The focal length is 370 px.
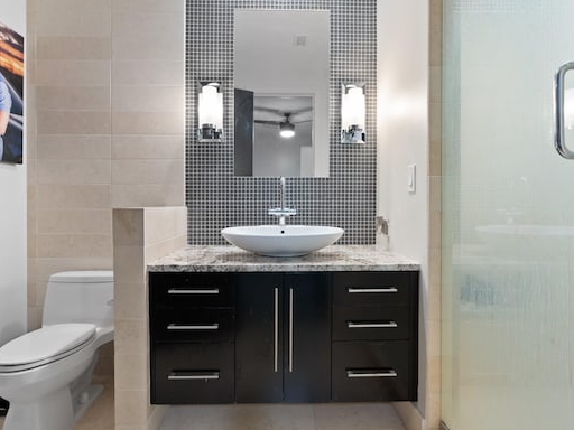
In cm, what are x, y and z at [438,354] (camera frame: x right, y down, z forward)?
(62, 57, 156)

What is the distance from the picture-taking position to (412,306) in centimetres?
165

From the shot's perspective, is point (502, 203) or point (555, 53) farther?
point (502, 203)

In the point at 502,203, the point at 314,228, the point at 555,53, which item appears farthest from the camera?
the point at 314,228

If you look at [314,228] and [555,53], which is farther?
[314,228]

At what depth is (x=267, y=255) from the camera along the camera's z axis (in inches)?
70.2

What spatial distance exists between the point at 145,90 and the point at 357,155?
52.1 inches

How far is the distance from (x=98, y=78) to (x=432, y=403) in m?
2.42

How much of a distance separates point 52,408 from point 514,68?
7.28ft

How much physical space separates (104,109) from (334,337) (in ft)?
5.98

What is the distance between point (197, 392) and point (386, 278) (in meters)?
0.94

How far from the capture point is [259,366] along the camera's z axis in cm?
162

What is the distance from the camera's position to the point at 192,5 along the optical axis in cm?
221

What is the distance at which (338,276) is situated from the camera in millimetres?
1638

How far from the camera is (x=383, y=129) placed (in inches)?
84.3

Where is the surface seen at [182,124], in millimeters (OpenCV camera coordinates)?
(-628, -541, 2226)

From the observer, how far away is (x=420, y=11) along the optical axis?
1600mm

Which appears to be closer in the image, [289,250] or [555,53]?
[555,53]

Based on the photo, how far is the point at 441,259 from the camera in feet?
5.09

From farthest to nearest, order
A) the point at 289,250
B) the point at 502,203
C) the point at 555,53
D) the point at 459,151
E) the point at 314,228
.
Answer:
the point at 314,228 → the point at 289,250 → the point at 459,151 → the point at 502,203 → the point at 555,53

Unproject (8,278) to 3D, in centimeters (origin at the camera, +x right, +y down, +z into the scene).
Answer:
(-156, 35, 208)

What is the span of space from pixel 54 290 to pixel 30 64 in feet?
4.38

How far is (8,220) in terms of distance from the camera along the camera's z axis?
2067mm
